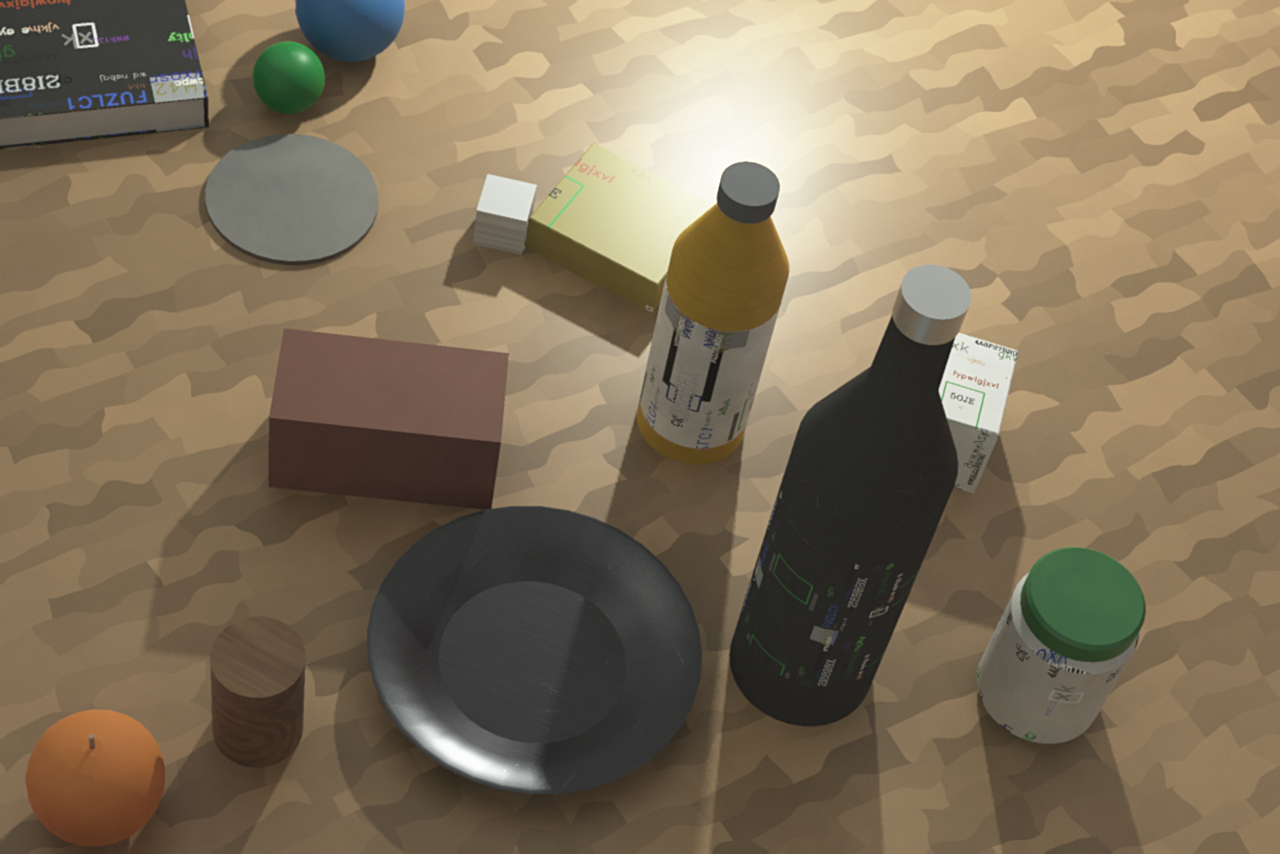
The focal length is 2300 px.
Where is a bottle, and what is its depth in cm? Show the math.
Position in the image: (853, 518)
Edges: (786, 468), (939, 519)
Span in pixels = √((939 − 786)² + (519 − 468)²) = 161 px
True span ≈ 7.4 cm
Distance from the camera = focal length × true span ÷ span in pixels = 2300 × 7.4 ÷ 161 = 105.7 cm
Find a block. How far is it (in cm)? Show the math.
Position in the image: (504, 214)
Edges: (496, 248), (511, 179)
Span in pixels = √((511 − 496)² + (248 − 179)²) = 71 px
True span ≈ 4.1 cm
Distance from the camera = focal length × true span ÷ span in pixels = 2300 × 4.1 ÷ 71 = 132.8 cm
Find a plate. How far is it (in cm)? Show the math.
Position in the image: (534, 649)
Edges: (367, 650), (701, 650)
Span in pixels = 701 − 367 = 334 px
True span ≈ 16.9 cm
Distance from the camera = focal length × true span ÷ span in pixels = 2300 × 16.9 ÷ 334 = 116.4 cm
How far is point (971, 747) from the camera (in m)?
1.183
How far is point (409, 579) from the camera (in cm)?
117.8
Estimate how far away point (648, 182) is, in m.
1.354
